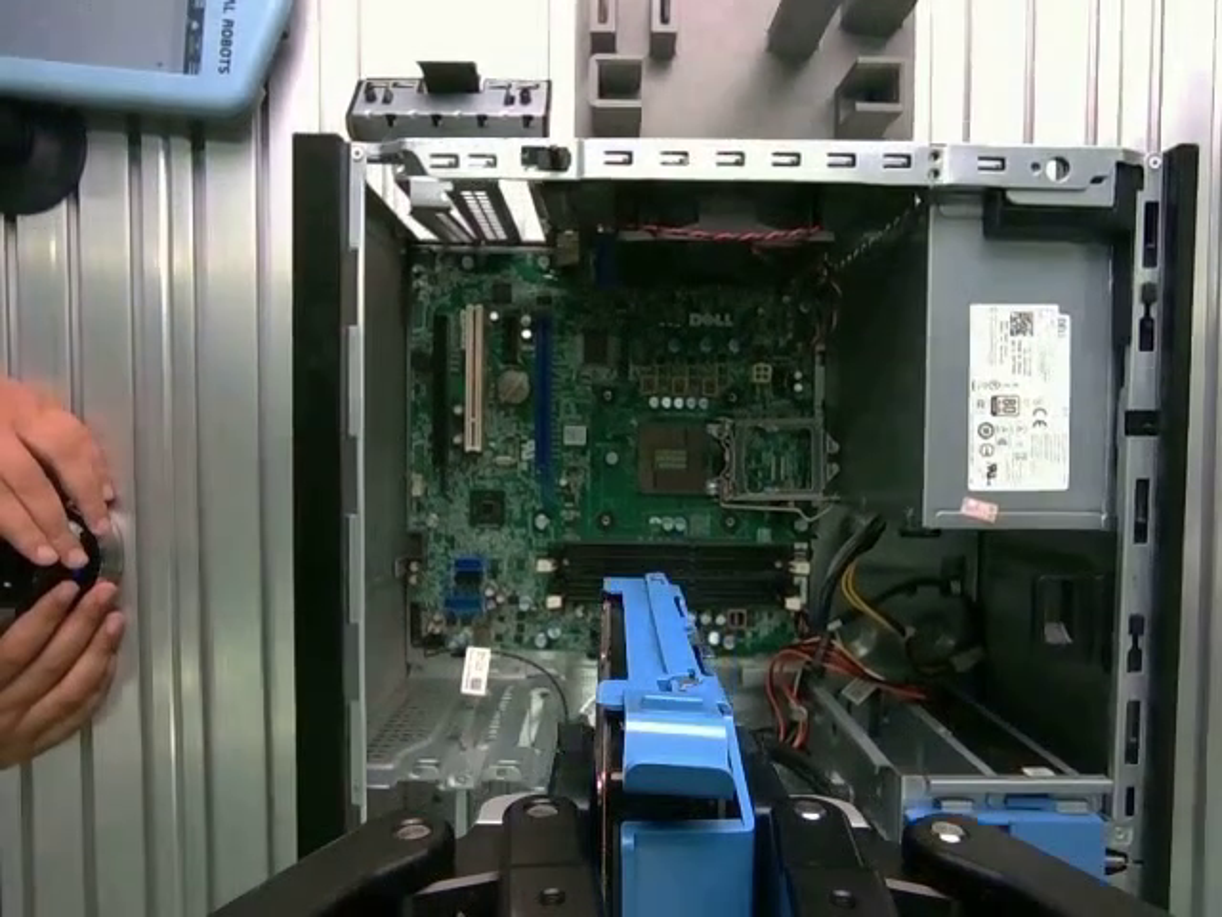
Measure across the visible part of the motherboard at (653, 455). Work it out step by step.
True span ≈ 24.8 cm
Edge pixels: (411, 451), (833, 459)
Span in the image = √((833 − 411)² + (459 − 451)²) = 422 px
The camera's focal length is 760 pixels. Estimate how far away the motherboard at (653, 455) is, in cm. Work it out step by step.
Distance from the camera = focal length × true span ÷ span in the image = 760 × 24.8 ÷ 422 = 44.7 cm
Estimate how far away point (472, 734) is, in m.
0.37
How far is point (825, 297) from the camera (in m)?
0.45
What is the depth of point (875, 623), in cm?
46.5
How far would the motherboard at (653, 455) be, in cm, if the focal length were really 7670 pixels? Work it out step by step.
Distance from the camera = focal length × true span ÷ span in the image = 7670 × 24.8 ÷ 422 = 450.7 cm
